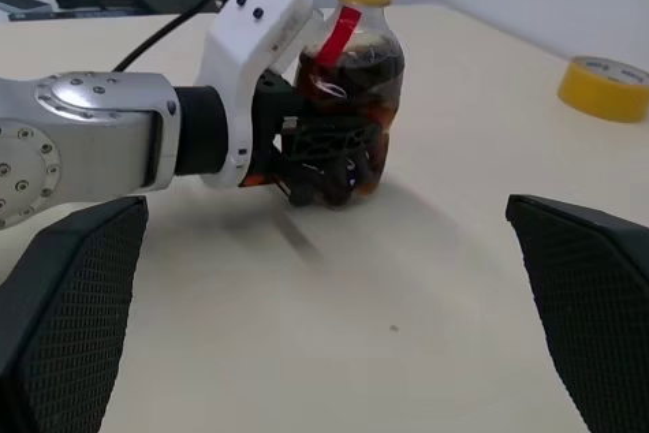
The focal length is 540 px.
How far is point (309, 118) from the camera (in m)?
0.307
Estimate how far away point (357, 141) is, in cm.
32.8
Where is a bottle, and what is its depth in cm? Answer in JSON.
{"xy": [351, 66], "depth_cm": 30.2}
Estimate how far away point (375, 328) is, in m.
0.272
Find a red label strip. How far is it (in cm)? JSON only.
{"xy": [349, 18], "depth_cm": 29.4}
